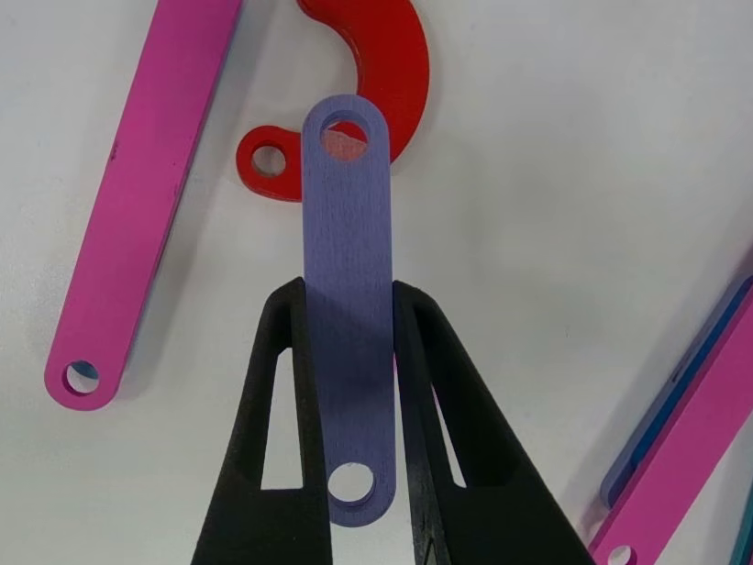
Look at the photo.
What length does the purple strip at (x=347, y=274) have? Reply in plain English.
The true length of the purple strip at (x=347, y=274), not its pixel size, is 89 mm.
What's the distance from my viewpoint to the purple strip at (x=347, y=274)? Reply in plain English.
The camera depth at the purple strip at (x=347, y=274) is 120 mm.
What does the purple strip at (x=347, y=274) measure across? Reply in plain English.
For the purple strip at (x=347, y=274), the width is 18 mm.
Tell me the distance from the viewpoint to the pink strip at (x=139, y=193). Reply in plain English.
The pink strip at (x=139, y=193) is at a depth of 155 mm.
